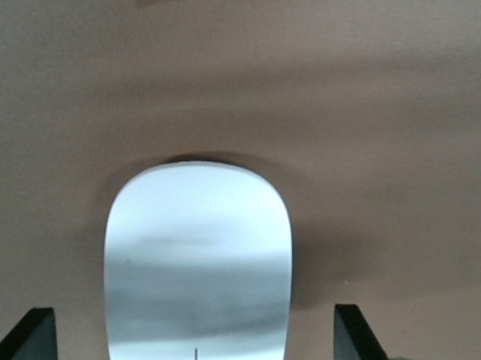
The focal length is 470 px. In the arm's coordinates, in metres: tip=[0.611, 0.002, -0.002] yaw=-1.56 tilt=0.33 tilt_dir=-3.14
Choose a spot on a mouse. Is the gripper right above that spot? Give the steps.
Mouse: pixel (196, 287)
Going straight down, the gripper lands at: (197, 315)
Gap right in the picture ≈ 0.000 m
Gap up in the picture ≈ 0.015 m
Picture right, in the arm's axes = (cos(yaw), sin(yaw)) = (cos(-1.56), sin(-1.56)) = (0.011, -1.000)
Picture up, in the arm's axes = (-sin(yaw), cos(yaw)) = (1.000, 0.011)
Move = gap right · picture right + gap up · picture up = 0.000 · (0.011, -1.000) + 0.015 · (1.000, 0.011) = (0.015, 0.000) m
New position = tip + move = (0.611, 0.002) + (0.015, 0.000) = (0.626, 0.002) m
Length of the move = √(0.015² + 0.000²) = 0.015 m
Lined up (within 0.02 m)? 0.015 < 0.02, so yes
